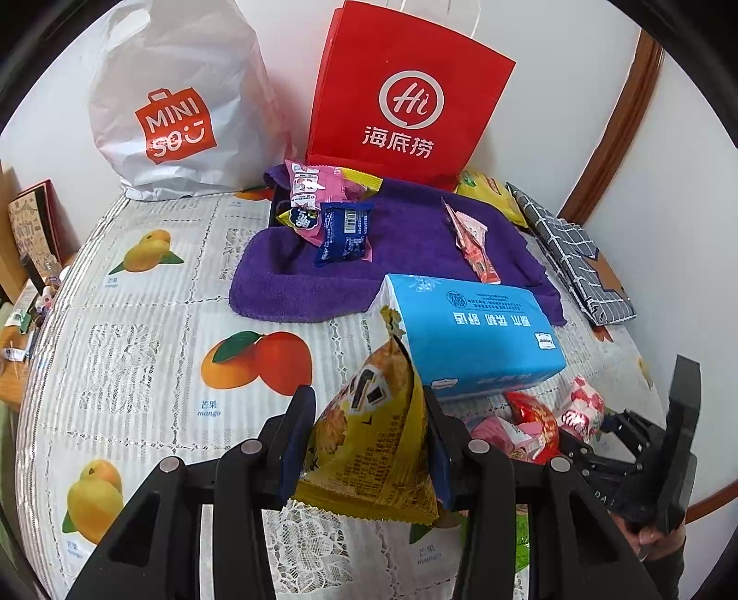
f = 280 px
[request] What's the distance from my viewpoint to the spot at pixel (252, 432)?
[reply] 6.4 inches
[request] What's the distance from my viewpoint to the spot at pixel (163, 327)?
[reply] 7.3 inches
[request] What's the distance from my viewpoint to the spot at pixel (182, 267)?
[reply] 8.8 inches
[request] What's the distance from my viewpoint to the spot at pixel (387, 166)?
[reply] 13.7 inches
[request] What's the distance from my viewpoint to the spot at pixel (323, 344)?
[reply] 8.5 inches
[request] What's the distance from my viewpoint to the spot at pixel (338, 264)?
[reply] 10.5 inches
